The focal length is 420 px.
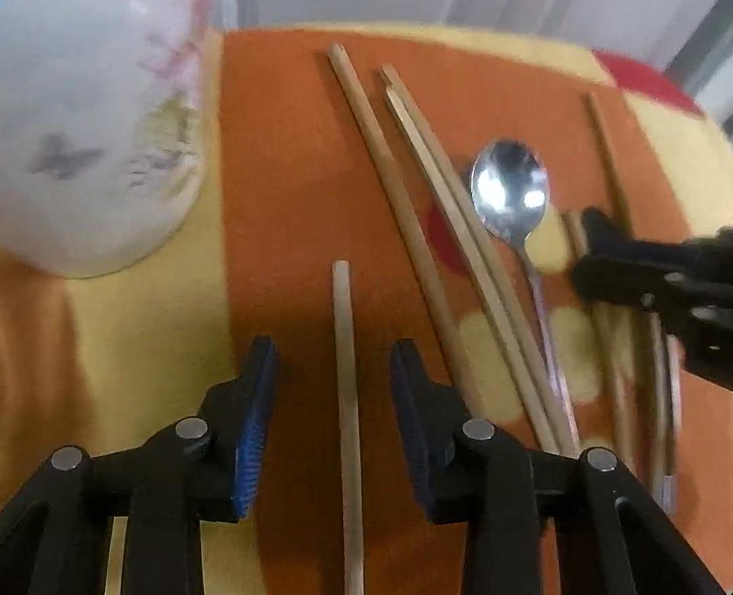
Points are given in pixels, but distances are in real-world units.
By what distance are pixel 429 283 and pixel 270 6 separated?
1.538ft

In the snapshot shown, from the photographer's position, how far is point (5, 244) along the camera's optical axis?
0.09m

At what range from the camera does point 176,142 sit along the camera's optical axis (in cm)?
10.2

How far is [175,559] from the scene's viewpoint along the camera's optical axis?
0.05m

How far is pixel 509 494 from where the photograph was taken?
67mm

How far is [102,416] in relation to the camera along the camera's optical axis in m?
0.12

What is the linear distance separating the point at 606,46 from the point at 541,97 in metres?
0.58

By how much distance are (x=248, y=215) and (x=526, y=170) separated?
11.2 cm

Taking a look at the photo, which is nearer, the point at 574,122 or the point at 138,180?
the point at 138,180

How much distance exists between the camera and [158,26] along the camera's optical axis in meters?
0.06

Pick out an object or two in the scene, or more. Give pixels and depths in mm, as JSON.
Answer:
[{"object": "chopstick", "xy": [348, 420], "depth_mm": 132}]

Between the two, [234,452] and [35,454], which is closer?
[234,452]

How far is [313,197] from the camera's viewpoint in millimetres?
157

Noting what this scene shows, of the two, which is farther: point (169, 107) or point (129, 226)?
point (129, 226)

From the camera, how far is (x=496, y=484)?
0.07 metres

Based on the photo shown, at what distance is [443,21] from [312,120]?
1.538 feet

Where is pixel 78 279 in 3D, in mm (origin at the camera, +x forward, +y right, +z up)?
(127, -105, 4)

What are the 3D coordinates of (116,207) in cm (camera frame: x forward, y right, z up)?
(9.8, -6.8, 2.3)
